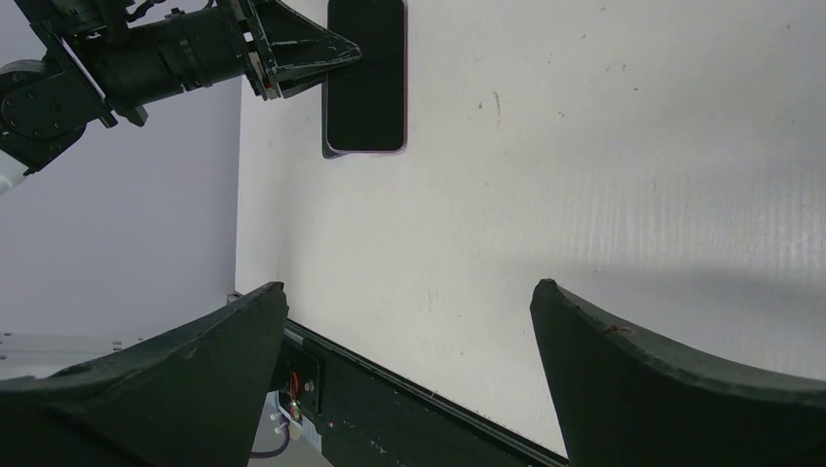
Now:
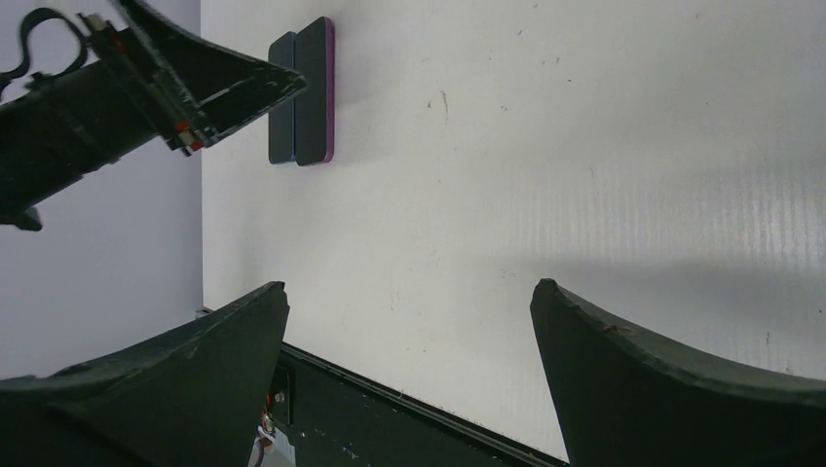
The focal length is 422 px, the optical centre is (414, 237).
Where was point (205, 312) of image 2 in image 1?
[235, 297]
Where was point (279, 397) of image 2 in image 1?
[308, 386]
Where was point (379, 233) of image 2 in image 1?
[420, 232]
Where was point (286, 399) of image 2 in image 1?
[316, 388]
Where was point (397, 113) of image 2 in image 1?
[447, 112]
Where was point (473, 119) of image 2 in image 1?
[528, 123]
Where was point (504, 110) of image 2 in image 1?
[561, 115]
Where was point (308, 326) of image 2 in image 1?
[342, 319]
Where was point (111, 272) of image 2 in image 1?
[152, 253]
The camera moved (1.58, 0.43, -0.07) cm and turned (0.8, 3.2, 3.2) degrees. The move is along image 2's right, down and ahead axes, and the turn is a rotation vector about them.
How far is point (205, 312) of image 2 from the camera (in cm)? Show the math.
Same point in image 1: (235, 297)
Lens distortion: small
Without the rotation = (235, 297) rotated by (-0.8, -3.2, -3.2) degrees = (210, 316)
Shift in x = 210 - 205 = 5 px, too small to triangulate
Depth ≈ 76.5 cm
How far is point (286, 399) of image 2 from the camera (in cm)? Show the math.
Same point in image 1: (316, 388)
Lens distortion: small
Without the rotation = (316, 388) rotated by (-0.8, -3.2, -3.2) degrees = (299, 403)
Shift in x = 299 - 286 = 13 px
Pixels from centre = 299 - 414 = -115 px
Depth = (focal length × move right - pixels from centre × move ahead) / shift = (422 × 1.58 - (-115) × (-0.07)) / 13 = (666.76 - 8.05) / 13 = 658.71 / 13 = 50.7 cm
